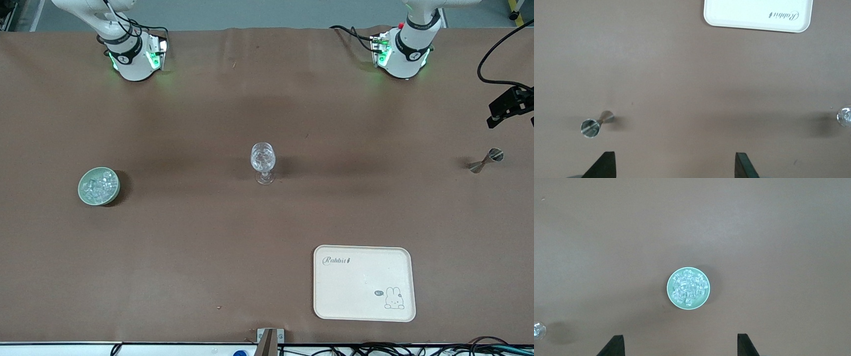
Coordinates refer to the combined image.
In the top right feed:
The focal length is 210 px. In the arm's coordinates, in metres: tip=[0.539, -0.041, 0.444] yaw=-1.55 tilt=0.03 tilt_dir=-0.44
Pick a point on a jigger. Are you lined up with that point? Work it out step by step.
Jigger: at (597, 122)
Going straight down, the gripper lands at: (683, 98)
Offset right in the image ≈ -0.218 m
Offset up in the image ≈ -0.045 m
Image right, in the arm's axes = (cos(yaw), sin(yaw)) = (cos(-1.55), sin(-1.55)) = (0.021, -1.000)
Image up, in the arm's axes = (-sin(yaw), cos(yaw)) = (1.000, 0.021)
Move = offset right * image right + offset up * image up = -0.218 * (0.021, -1.000) + (-0.045) * (1.000, 0.021) = (-0.050, 0.217) m
New position = tip + move = (0.539, -0.041) + (-0.050, 0.217) = (0.489, 0.176) m
Length of the move = sqrt((-0.050)^2 + 0.217^2) = 0.223 m
Lined up (within 0.02 m)? 0.223 >= 0.02, so no
